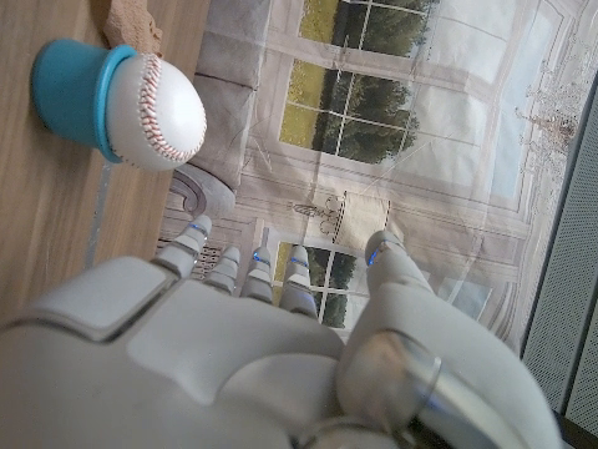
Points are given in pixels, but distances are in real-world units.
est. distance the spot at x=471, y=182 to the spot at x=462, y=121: 119 mm.
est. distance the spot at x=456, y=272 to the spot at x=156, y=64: 693 mm.
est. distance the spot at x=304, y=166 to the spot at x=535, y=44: 542 mm.
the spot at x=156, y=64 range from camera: 173 mm.
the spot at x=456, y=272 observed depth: 663 mm.
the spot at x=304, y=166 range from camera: 590 mm.
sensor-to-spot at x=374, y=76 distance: 582 mm.
